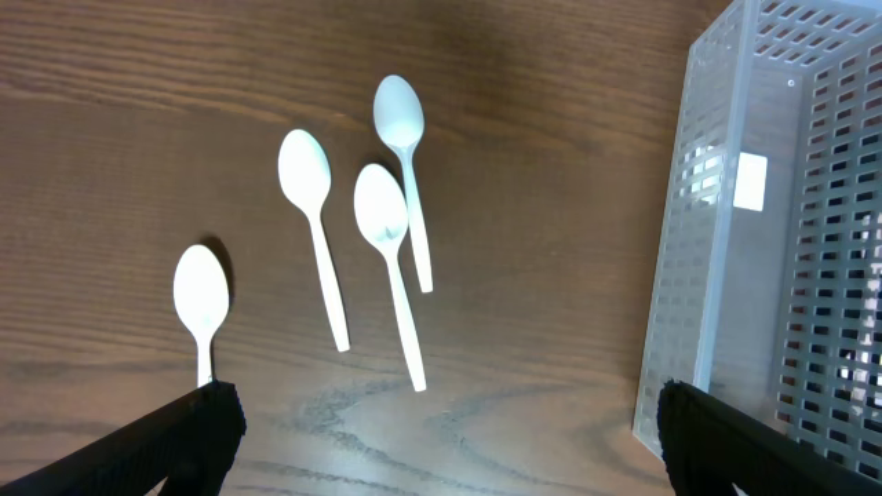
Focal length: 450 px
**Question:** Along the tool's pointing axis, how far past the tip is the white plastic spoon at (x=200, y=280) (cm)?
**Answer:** 20.8

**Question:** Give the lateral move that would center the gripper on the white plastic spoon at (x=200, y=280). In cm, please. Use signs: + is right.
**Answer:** -17.7

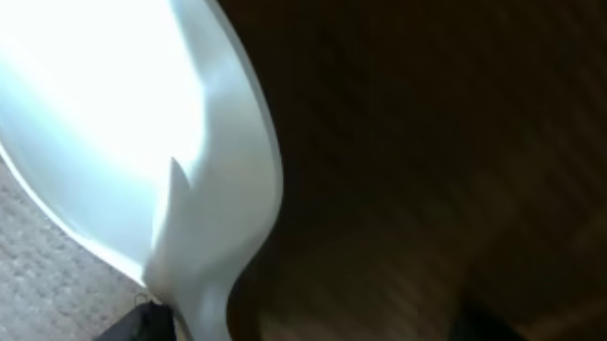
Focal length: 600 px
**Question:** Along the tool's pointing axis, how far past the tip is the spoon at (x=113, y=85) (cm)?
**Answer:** 0.6

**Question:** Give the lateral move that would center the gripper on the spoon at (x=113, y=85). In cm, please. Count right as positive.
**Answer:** -2.5

